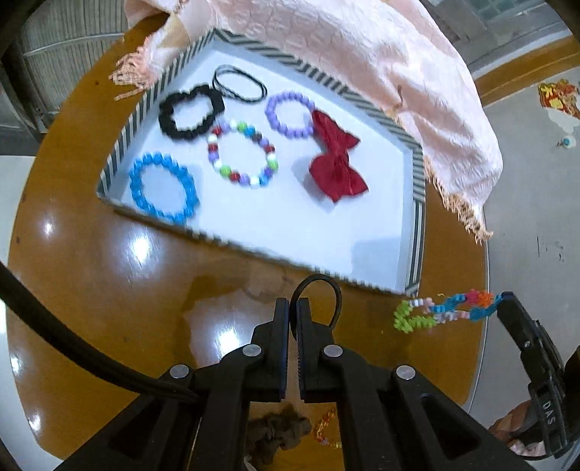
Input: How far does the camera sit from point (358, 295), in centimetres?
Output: 24.4 centimetres.
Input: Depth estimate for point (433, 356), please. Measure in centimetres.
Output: 29.5 centimetres.
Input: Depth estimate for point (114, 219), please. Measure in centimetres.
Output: 15.4 centimetres.
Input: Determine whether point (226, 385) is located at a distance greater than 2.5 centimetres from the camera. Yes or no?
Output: Yes.
